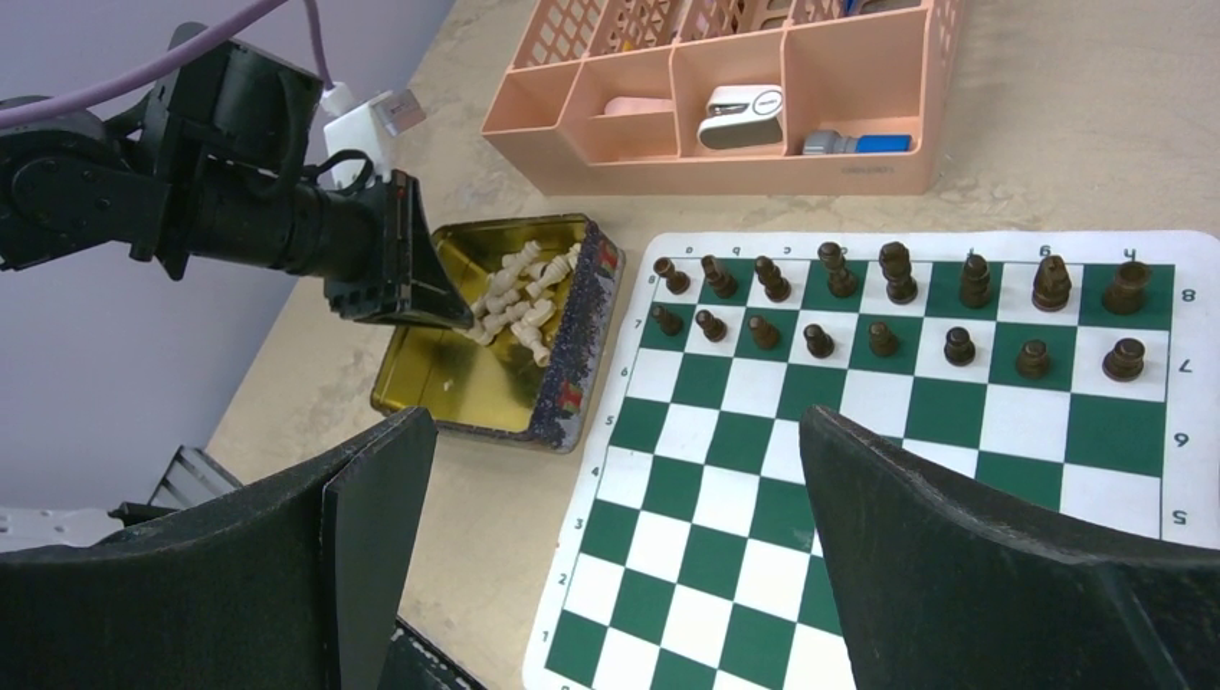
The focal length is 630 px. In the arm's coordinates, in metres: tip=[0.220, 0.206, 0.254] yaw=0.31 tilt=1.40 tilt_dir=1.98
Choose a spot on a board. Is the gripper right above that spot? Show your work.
Board: at (688, 604)
Where the gripper would land: (842, 562)
Gap right in the picture: about -0.092 m
Gap up in the picture: about -0.017 m
Picture right, in the arm's axes = (cos(yaw), sin(yaw)) = (cos(0.31), sin(0.31)) = (0.952, 0.305)
Picture up, in the arm's axes = (-sin(yaw), cos(yaw)) = (-0.305, 0.952)
Move = gap right * picture right + gap up * picture up = -0.092 * (0.952, 0.305) + (-0.017) * (-0.305, 0.952) = (-0.082, -0.044) m
Goal = tip + move = (0.220, 0.206) + (-0.082, -0.044) = (0.138, 0.162) m
Distance to move = sqrt((-0.082)^2 + (-0.044)^2) = 0.093 m
Lined up (within 0.02 m)? 0.093 >= 0.02, so no
